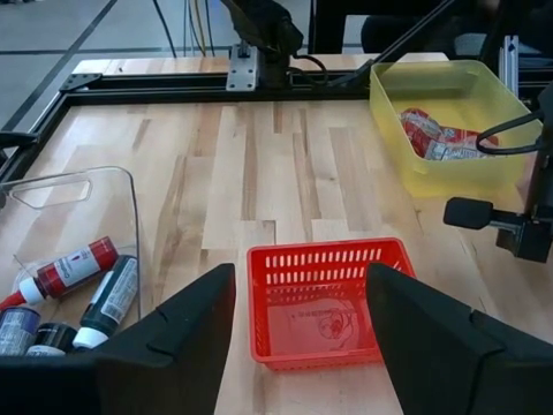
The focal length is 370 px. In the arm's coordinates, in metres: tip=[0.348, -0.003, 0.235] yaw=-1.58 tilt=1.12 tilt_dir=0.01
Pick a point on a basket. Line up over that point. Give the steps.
Basket: pixel (323, 306)
Spot straight below the gripper: below the picture
Error right in the picture ~ 0.038 m
Error up in the picture ~ 0.131 m
Picture right, in the arm's axes = (cos(yaw), sin(yaw)) = (cos(-1.58), sin(-1.58)) = (-0.009, -1.000)
Picture up, in the arm's axes = (-sin(yaw), cos(yaw)) = (1.000, -0.009)
Move = error right * picture right + error up * picture up = 0.038 * (-0.009, -1.000) + 0.131 * (1.000, -0.009) = (0.131, -0.039) m
Goal = tip + move = (0.348, -0.003) + (0.131, -0.039) = (0.479, -0.042) m
Distance to move = sqrt(0.131**2 + (-0.039)**2) = 0.137 m
Already lined up (within 0.02 m)? 0.137 >= 0.02, so no
